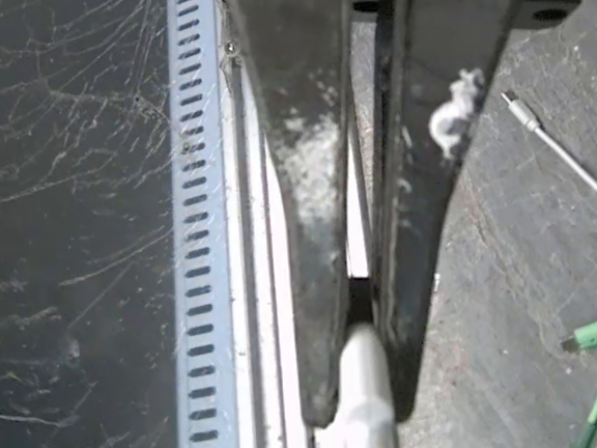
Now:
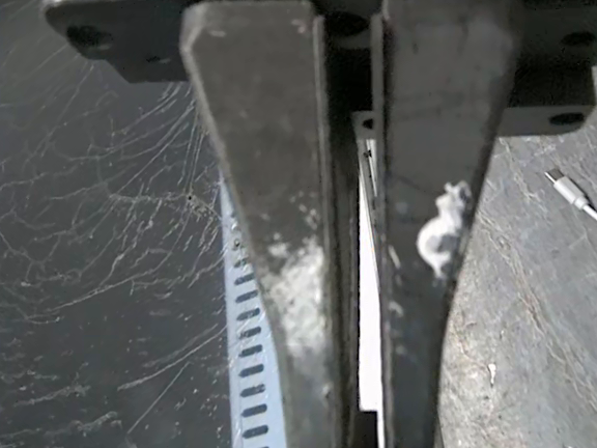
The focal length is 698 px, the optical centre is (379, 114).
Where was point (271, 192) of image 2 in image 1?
[290, 67]
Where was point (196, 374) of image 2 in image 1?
[140, 274]
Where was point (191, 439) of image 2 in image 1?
[134, 335]
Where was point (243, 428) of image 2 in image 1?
[187, 326]
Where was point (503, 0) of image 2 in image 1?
out of view
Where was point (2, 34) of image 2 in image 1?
out of view
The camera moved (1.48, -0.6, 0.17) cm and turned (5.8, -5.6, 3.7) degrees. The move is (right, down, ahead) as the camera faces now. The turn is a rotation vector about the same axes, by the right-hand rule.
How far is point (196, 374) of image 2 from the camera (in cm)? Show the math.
Match in image 1: (140, 274)
Lens distortion: small, but non-square pixels can throw off triangulation
Estimated depth ≈ 44.1 cm
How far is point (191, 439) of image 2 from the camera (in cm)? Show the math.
Match in image 1: (134, 335)
Lens distortion: small, but non-square pixels can throw off triangulation
Estimated depth ≈ 42.7 cm
